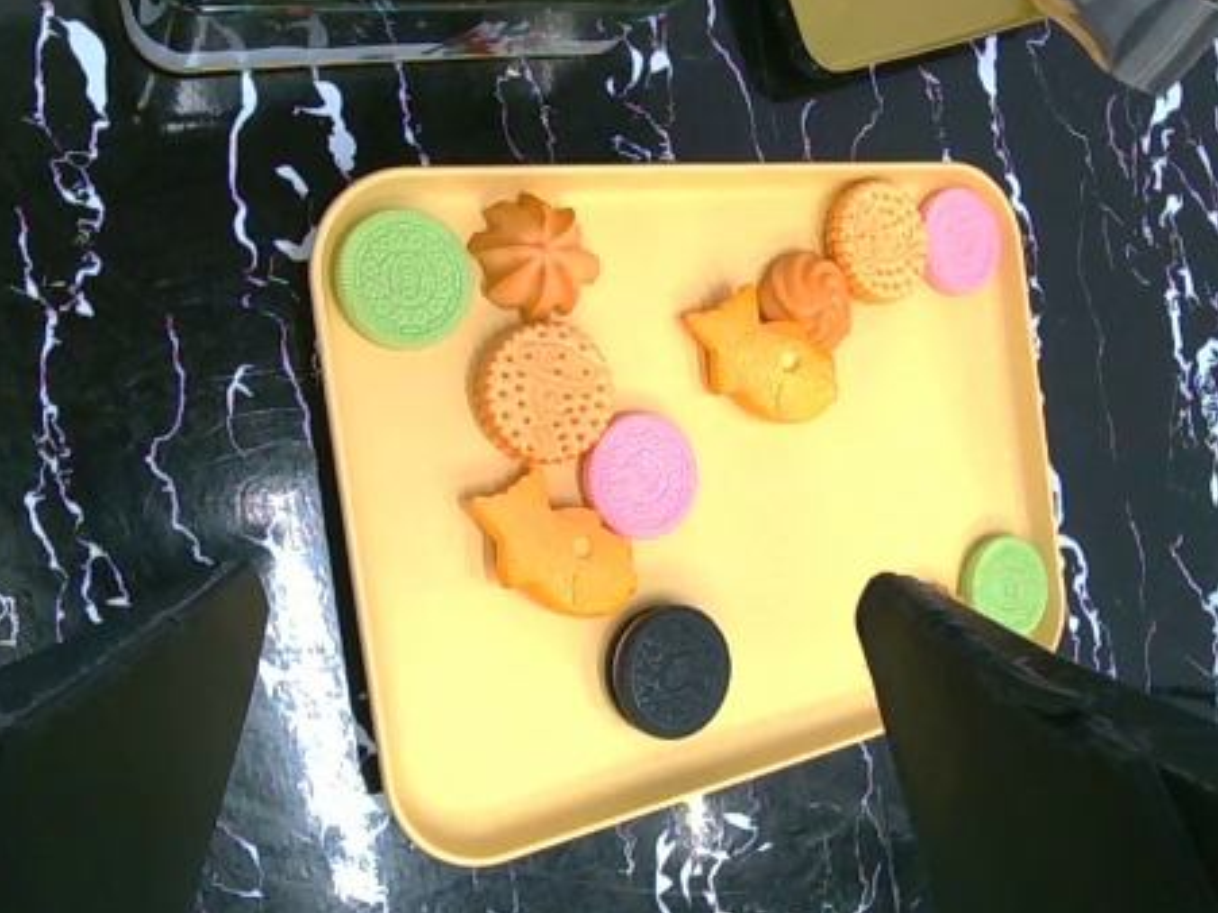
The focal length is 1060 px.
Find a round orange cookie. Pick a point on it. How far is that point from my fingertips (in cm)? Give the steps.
Where the fingertips would meet: pixel (562, 595), depth ≈ 14.9 cm
Round orange cookie: pixel (546, 393), depth ≈ 34.7 cm
Forward = object depth - fingertip depth = 34.7 - 14.9 = 19.8 cm
Right of the fingertips ≈ -0.8 cm
Down from the fingertips ≈ -4.1 cm
Distance = sqrt(forward^2 + right^2 + down^2) = sqrt(19.8^2 + (-0.8)^2 + (-4.1)^2) = 20.2 cm
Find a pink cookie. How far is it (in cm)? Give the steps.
Position in the image: (641, 468)
Edge pixels: (640, 414), (640, 538)
Apparent size = 538 - 414 = 124 px
Physical size ≈ 4.3 cm
Depth = focal length * physical size / apparent size = 1060 * 4.3 / 124 = 36.8 cm
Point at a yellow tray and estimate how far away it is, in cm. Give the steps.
Position in the image: (509, 757)
Edge pixels: (651, 164), (736, 780)
Apparent size = sqrt((736 - 651)^2 + (780 - 164)^2) = 622 px
Physical size ≈ 22.3 cm
Depth = focal length * physical size / apparent size = 1060 * 22.3 / 622 = 38.0 cm
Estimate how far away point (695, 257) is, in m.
0.387
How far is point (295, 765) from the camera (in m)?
0.319
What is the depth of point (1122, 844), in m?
0.082
